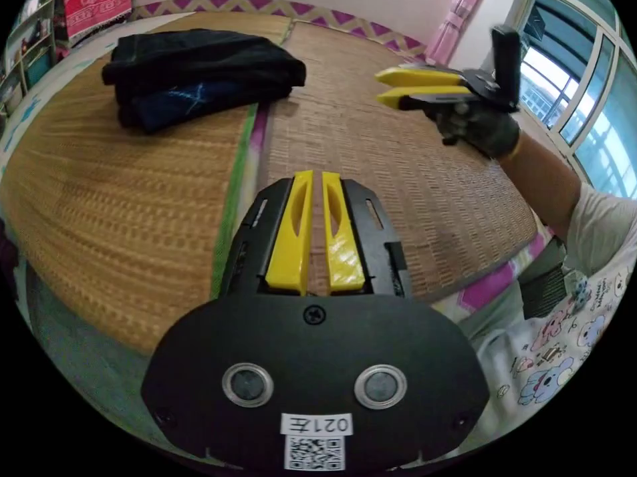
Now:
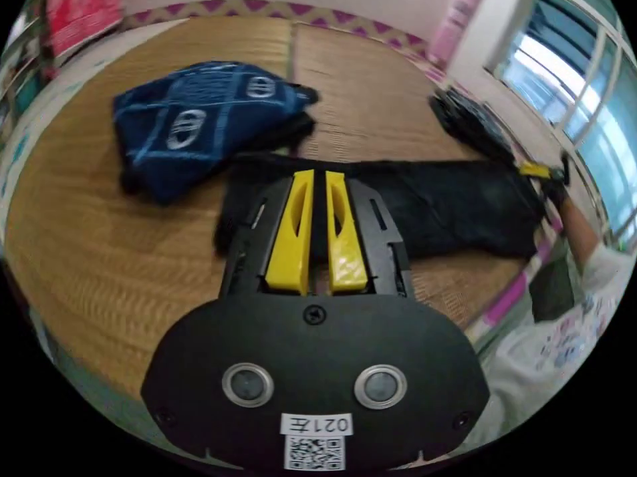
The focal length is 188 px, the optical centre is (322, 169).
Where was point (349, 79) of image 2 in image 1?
[334, 65]
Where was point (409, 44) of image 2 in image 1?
[407, 47]
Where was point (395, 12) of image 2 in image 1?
[394, 15]
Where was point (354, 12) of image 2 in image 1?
[353, 13]
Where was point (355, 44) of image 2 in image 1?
[350, 42]
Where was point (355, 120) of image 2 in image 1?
[329, 93]
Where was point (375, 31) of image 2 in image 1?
[374, 33]
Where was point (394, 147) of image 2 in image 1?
[363, 116]
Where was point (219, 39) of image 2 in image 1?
[221, 29]
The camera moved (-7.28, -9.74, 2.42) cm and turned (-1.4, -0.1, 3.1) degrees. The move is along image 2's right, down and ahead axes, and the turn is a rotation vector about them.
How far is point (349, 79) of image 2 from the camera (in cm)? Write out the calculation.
Same point in image 1: (334, 65)
Lens distortion: too large to triangulate
Depth by eye ≈ 63.8 cm
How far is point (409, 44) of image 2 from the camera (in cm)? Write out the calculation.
Same point in image 1: (407, 47)
Lens distortion: too large to triangulate
Depth by eye ≈ 166.1 cm
